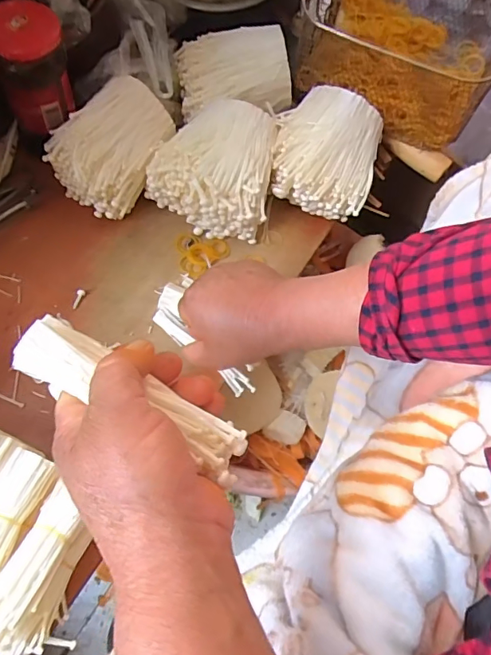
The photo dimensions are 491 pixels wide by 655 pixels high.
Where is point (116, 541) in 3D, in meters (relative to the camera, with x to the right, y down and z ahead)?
(-0.052, 0.087, 0.194)

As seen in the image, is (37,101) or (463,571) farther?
(37,101)

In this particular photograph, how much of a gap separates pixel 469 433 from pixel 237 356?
0.174m

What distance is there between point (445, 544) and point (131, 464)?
19.6 centimetres

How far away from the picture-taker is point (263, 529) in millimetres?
637

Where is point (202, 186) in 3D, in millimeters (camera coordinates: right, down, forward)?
(-41, -135, 455)

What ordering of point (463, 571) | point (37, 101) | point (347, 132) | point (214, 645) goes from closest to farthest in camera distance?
point (214, 645) → point (463, 571) → point (37, 101) → point (347, 132)

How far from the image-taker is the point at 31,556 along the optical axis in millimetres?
326

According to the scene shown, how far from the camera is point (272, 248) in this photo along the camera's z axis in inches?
20.12

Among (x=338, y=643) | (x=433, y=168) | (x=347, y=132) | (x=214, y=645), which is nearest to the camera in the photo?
(x=214, y=645)

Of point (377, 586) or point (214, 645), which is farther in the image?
point (377, 586)

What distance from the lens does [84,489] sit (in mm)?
202

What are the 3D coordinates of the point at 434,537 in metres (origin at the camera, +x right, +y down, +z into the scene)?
(0.110, 0.122, 0.276)

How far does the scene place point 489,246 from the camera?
278mm

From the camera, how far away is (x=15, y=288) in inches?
17.57

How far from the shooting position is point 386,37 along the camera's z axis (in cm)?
53.0

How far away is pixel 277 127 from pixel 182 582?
1.417ft

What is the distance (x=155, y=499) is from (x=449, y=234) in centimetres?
23.7

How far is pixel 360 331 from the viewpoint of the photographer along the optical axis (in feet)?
1.076

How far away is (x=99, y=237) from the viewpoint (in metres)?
0.480

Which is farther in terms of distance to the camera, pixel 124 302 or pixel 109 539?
pixel 124 302

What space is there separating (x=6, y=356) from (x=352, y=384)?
0.326 m

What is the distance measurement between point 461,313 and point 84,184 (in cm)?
34.6
